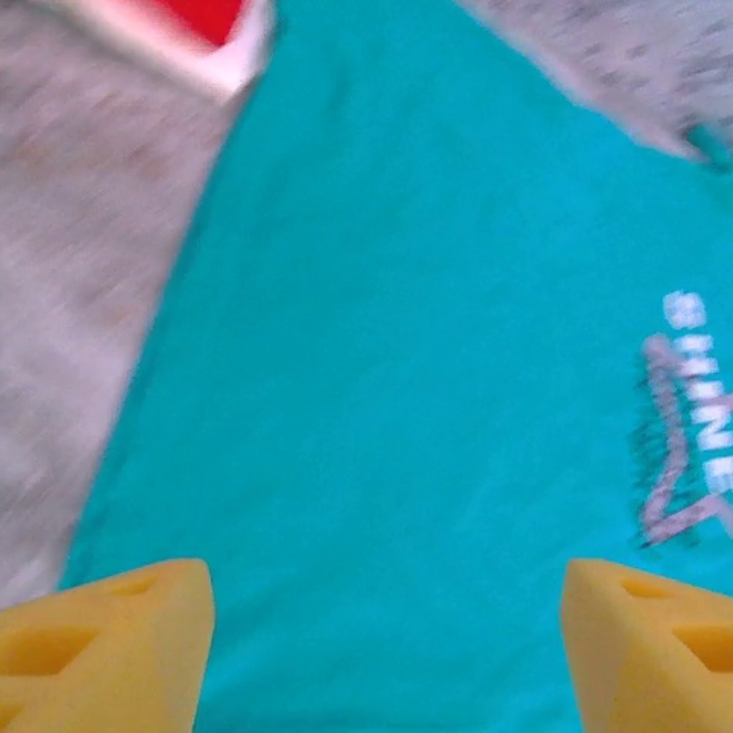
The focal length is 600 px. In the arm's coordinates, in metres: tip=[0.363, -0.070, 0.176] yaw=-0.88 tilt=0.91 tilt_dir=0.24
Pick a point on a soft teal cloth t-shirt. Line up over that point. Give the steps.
Soft teal cloth t-shirt: at (477, 342)
Where the gripper would land: (181, 585)
Gap right in the image ≈ 0.142 m
Gap up in the image ≈ 0.124 m
Image right, in the arm's axes = (cos(yaw), sin(yaw)) = (cos(-0.88), sin(-0.88)) = (0.637, -0.771)
Image up, in the arm's axes = (-sin(yaw), cos(yaw)) = (0.771, 0.637)
Move = gap right * image right + gap up * image up = 0.142 * (0.637, -0.771) + 0.124 * (0.771, 0.637) = (0.186, -0.030) m
Target = tip + move = (0.363, -0.070) + (0.186, -0.030) = (0.549, -0.100) m
Length of the move = sqrt(0.186^2 + (-0.030)^2) = 0.188 m
Lined up before moving (within 0.02 m)? 0.188 >= 0.02, so no
